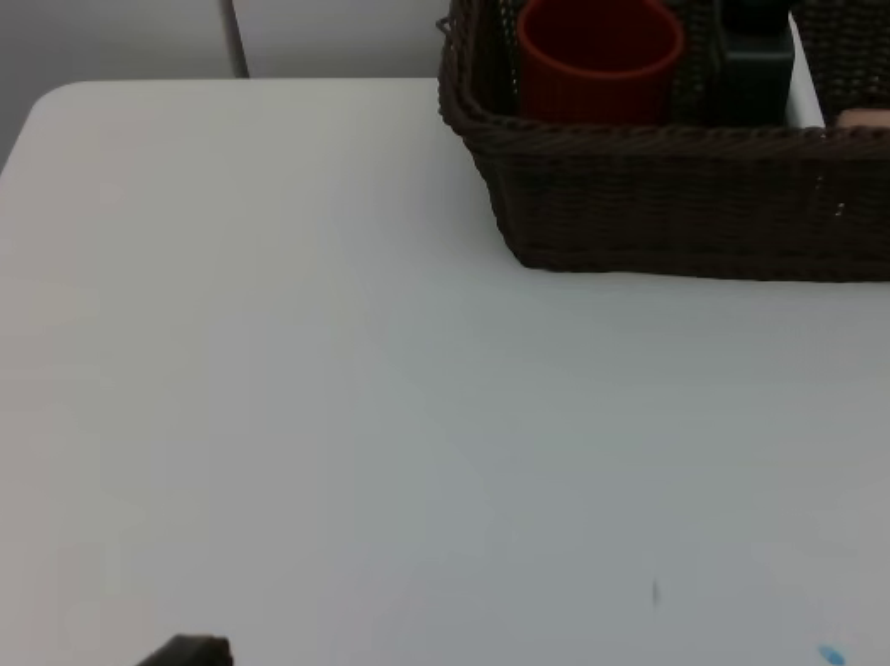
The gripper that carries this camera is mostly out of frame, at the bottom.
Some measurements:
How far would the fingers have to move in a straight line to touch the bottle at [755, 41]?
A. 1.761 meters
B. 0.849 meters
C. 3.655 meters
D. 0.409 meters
D
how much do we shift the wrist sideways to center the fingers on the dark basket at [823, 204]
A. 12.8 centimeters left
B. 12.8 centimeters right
B
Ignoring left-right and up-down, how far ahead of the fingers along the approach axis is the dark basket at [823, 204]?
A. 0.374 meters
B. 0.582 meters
A
